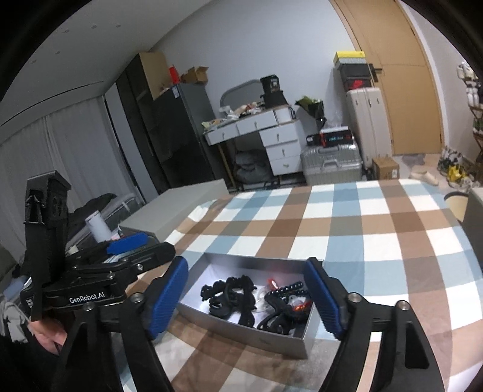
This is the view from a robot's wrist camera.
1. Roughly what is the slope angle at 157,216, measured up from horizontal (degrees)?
approximately 2 deg
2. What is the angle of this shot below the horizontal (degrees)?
approximately 20 deg
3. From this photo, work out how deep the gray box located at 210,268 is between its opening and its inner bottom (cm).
approximately 6.2 cm
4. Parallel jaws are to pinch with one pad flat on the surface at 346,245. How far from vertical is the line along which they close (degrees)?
approximately 0 deg
